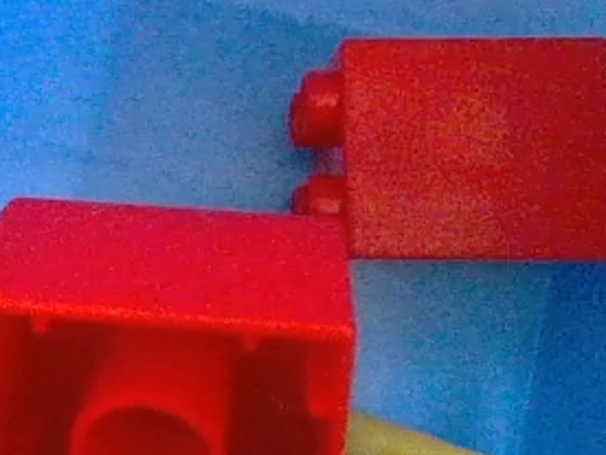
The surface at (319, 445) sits 7.0 centimetres from the camera.
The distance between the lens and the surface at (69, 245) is 7.0 centimetres.
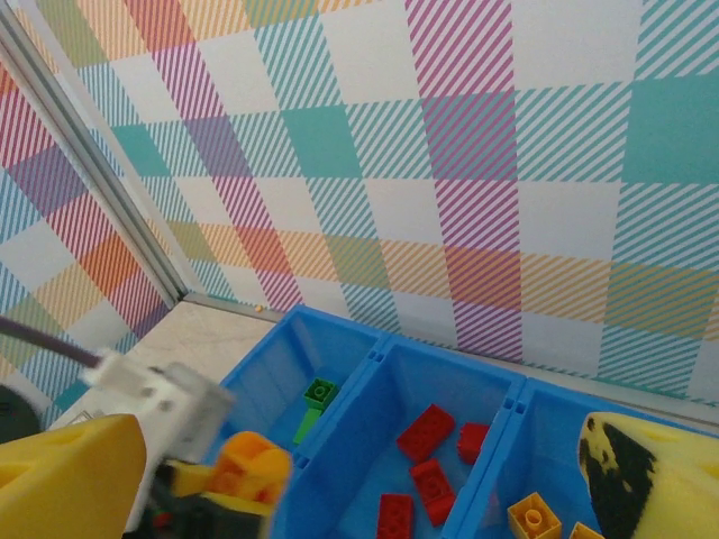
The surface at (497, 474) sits 35.4 centimetres from the camera.
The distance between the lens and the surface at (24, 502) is 6.2 centimetres.
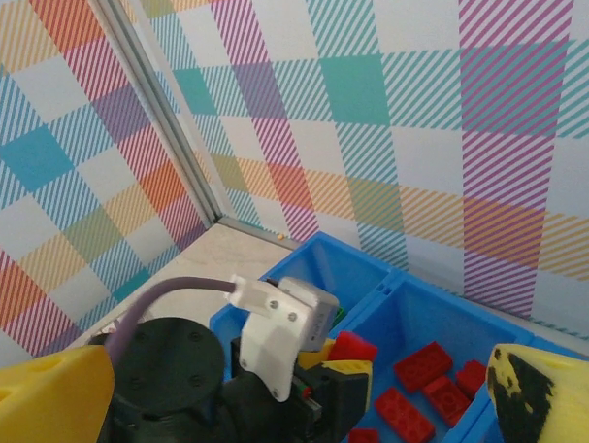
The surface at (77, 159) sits 70.4 centimetres from the camera.
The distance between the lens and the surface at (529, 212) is 42.1 centimetres.
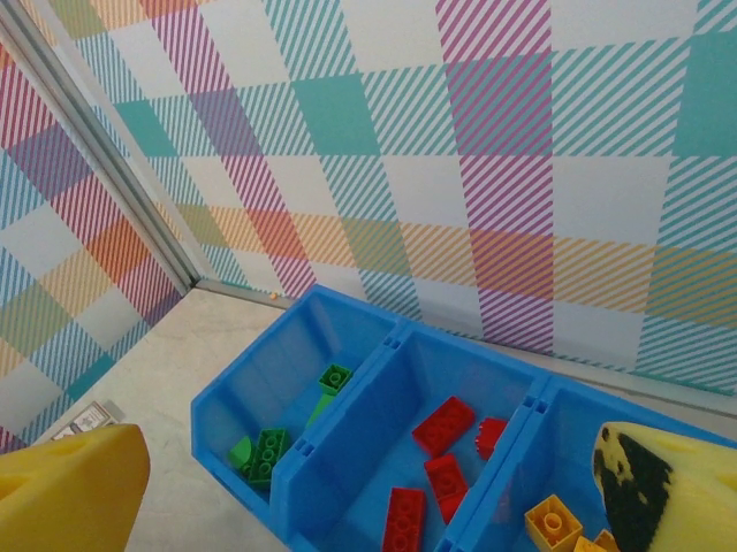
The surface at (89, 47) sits 60.5 centimetres from the camera.
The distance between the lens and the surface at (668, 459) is 7.2 centimetres.
